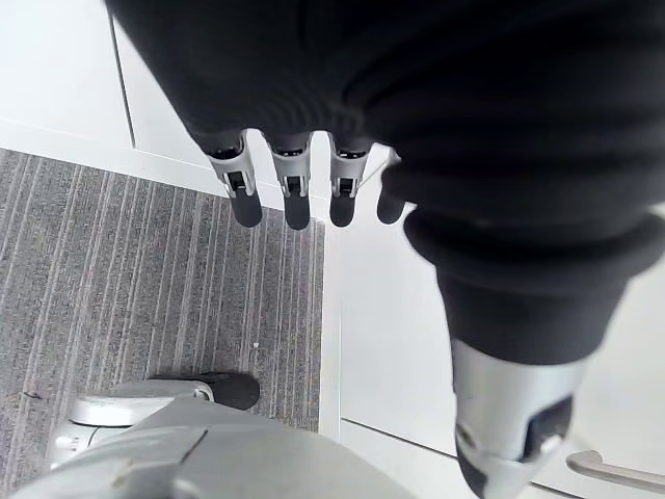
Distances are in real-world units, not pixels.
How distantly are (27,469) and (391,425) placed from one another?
0.51 m

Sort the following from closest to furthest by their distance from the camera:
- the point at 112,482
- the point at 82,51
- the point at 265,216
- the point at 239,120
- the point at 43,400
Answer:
1. the point at 239,120
2. the point at 112,482
3. the point at 82,51
4. the point at 43,400
5. the point at 265,216

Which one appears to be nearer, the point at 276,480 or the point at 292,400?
the point at 276,480

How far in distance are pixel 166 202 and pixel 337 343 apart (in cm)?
42.5

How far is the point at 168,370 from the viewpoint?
0.54m

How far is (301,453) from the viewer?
160mm

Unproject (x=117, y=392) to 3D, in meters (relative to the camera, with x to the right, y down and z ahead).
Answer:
(-0.353, 0.215, 0.493)

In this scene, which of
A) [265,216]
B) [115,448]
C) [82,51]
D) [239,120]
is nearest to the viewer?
[239,120]

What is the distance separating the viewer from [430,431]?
328 mm

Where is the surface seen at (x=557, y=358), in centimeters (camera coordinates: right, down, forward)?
(4.6, 2.1, 6.6)

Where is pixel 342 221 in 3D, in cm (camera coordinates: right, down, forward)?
(0.1, -2.2, 20.0)

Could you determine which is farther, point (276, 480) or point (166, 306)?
point (166, 306)

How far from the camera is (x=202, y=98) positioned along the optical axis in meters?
0.07

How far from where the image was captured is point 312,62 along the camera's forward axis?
0.06 metres

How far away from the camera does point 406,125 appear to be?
61 millimetres

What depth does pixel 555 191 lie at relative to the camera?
50 millimetres

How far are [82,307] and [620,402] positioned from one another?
673mm

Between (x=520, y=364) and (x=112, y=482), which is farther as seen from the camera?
(x=112, y=482)

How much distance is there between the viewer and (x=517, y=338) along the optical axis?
6.5cm

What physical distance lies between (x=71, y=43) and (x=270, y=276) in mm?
441

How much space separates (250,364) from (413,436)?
344 mm

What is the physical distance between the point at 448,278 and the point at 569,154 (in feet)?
0.10

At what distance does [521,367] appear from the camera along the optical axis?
68 mm
